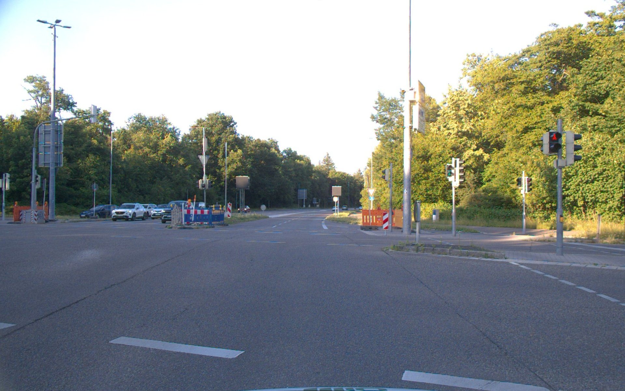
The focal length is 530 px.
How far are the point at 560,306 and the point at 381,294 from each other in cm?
256

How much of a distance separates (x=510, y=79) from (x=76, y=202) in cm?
5121

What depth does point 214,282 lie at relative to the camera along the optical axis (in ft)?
30.5

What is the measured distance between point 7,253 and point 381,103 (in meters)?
62.3

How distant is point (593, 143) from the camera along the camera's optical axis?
34.0 metres

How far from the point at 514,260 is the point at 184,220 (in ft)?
64.3

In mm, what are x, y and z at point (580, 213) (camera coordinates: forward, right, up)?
(35131, 17563, -1355)

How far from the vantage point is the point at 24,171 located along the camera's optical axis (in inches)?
2199

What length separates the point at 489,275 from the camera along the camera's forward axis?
10.2 meters

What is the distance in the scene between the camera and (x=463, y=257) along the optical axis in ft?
44.1

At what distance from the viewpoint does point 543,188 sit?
3679cm

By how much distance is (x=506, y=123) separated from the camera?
46.8 metres

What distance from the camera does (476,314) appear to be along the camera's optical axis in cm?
690

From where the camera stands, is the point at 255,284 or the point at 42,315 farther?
the point at 255,284

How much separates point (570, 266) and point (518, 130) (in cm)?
3463

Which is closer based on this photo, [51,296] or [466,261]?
[51,296]

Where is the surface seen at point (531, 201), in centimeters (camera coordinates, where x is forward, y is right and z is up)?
(3865, 1573, -67)

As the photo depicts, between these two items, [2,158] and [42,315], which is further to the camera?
[2,158]

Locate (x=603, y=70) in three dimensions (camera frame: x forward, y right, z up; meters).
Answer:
(39.72, 21.58, 8.79)

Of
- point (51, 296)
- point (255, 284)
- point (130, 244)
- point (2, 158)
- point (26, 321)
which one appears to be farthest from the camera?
point (2, 158)

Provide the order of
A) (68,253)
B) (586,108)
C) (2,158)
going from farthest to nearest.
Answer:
1. (2,158)
2. (586,108)
3. (68,253)

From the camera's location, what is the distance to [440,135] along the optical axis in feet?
188

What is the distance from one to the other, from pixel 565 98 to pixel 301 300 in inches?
1612
